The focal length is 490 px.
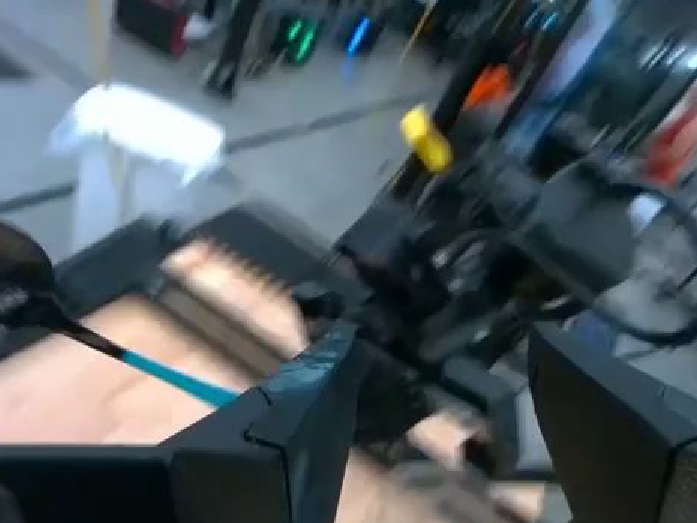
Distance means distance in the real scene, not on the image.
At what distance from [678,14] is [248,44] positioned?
3.191 meters

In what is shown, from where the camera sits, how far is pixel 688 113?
3.581 meters

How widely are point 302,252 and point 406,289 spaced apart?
2.174m

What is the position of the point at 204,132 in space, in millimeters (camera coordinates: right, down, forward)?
(-519, -470, 1822)

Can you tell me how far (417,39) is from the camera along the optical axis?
517.8cm

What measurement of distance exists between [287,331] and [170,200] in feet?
3.445

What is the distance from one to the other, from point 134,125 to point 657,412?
1811 mm

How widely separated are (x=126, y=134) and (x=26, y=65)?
74.24 inches

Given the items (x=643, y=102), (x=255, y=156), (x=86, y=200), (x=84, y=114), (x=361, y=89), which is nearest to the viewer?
(x=84, y=114)

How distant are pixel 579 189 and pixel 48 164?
2592mm

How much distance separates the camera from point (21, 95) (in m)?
2.676

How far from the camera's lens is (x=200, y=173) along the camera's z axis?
166.2 cm

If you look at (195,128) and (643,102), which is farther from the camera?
(643,102)

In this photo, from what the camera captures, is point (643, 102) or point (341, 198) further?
point (643, 102)

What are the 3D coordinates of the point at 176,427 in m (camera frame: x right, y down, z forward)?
(-0.216, 0.211, 0.631)

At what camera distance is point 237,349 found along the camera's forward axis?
0.760 meters

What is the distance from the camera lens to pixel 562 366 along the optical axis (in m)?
0.081

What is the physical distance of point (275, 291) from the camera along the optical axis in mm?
916

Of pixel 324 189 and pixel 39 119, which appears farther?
pixel 324 189

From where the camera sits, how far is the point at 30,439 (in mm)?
556

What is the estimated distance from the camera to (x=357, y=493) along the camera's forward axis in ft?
2.152

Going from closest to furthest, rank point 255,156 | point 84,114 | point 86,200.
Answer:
point 84,114, point 86,200, point 255,156

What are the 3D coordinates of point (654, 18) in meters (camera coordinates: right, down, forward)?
(2.300, -1.830, 3.435)
